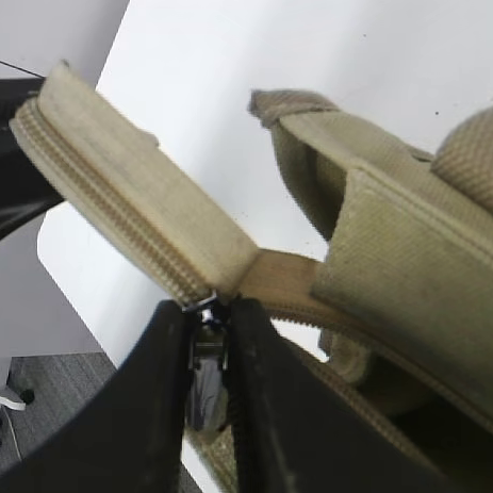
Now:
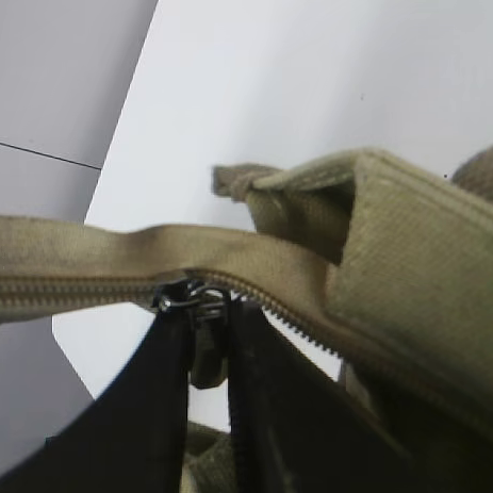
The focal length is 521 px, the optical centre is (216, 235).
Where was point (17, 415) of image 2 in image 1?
out of view
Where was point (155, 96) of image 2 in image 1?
[158, 18]
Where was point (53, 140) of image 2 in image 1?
[44, 56]
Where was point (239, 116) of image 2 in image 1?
[245, 45]
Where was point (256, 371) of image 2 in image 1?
on the gripper
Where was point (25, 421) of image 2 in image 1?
[2, 335]
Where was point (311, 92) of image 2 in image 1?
[321, 26]
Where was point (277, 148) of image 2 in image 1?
[282, 80]
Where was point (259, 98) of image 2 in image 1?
[267, 28]
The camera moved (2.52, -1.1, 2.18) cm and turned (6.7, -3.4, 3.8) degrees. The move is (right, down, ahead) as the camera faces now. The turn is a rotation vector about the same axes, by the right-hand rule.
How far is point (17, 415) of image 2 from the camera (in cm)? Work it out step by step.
Match in image 1: out of view, so can't triangulate
Depth ~ 101.4 cm
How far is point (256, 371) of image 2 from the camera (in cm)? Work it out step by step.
Match in image 1: it moves with the camera, so can't triangulate
Depth ~ 8.7 cm
